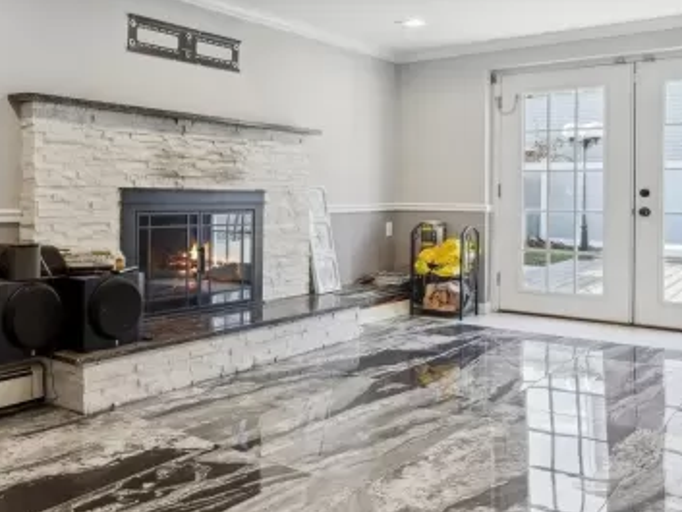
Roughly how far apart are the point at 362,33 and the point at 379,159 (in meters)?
1.25

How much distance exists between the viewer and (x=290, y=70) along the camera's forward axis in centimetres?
566

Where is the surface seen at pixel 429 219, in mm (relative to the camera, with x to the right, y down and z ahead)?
(793, -352, 7017)

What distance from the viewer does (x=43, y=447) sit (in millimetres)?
2921

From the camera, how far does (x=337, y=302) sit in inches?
211

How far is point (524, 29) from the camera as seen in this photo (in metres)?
6.04

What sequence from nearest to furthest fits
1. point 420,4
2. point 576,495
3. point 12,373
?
point 576,495, point 12,373, point 420,4

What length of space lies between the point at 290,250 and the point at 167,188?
4.38 ft

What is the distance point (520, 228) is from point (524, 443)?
11.9 feet

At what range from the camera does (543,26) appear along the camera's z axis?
5.93 metres

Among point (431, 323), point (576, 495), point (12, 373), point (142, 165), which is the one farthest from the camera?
point (431, 323)

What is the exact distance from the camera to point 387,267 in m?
7.05

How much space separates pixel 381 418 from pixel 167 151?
204 centimetres

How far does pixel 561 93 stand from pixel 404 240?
188 cm

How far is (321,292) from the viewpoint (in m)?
5.73

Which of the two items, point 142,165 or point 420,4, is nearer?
point 142,165

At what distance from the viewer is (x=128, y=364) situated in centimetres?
359

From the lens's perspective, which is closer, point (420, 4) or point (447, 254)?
point (420, 4)

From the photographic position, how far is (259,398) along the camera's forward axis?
379cm

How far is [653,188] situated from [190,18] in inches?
147

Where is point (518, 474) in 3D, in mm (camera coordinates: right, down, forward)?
(638, 797, 2914)

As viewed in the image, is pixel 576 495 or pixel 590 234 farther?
pixel 590 234

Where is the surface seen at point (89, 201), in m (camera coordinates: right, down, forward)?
(-1.38, -0.30, 3.92)
